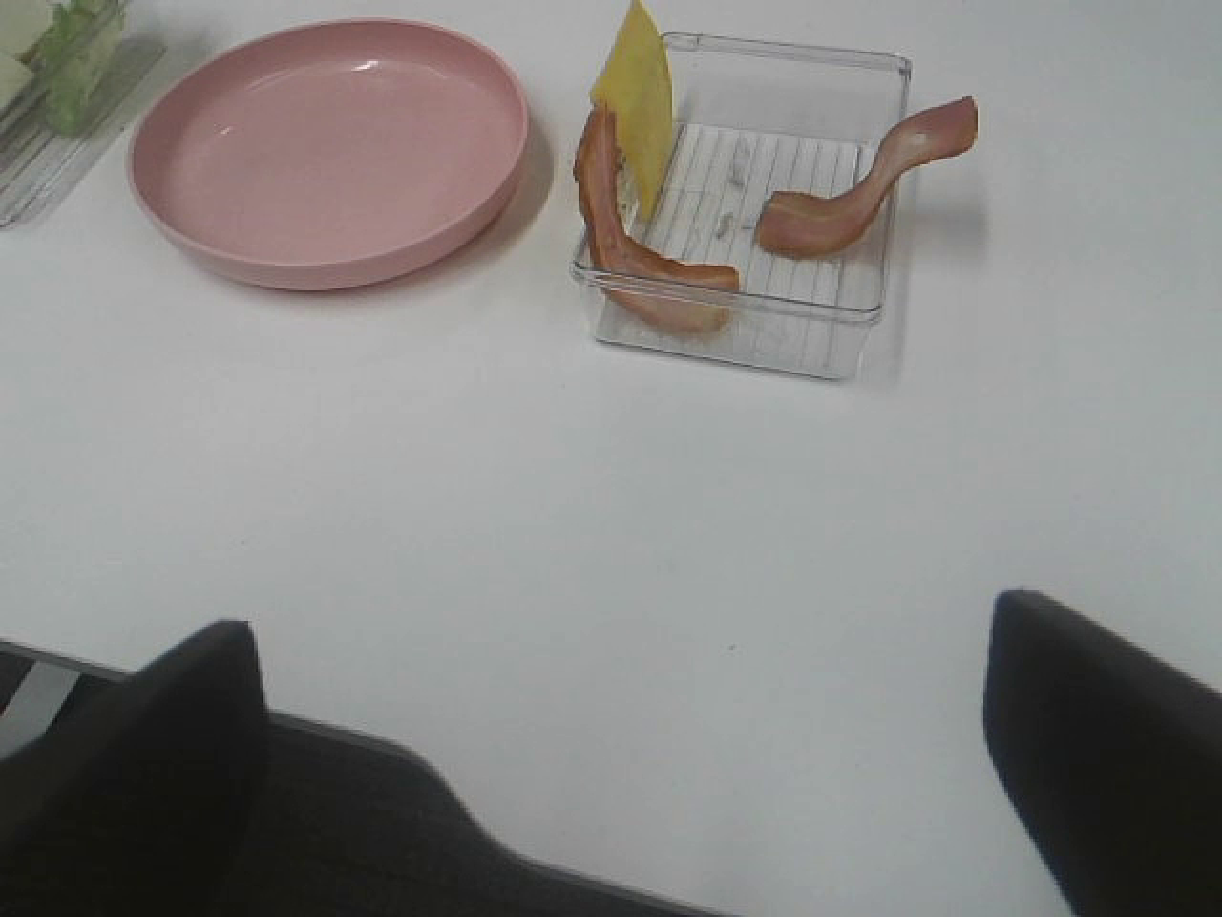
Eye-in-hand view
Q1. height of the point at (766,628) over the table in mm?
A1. 0 mm

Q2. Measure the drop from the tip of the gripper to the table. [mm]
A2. 214 mm

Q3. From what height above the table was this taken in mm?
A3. 329 mm

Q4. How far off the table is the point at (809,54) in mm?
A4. 39 mm

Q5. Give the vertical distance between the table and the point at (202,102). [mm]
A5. 20 mm

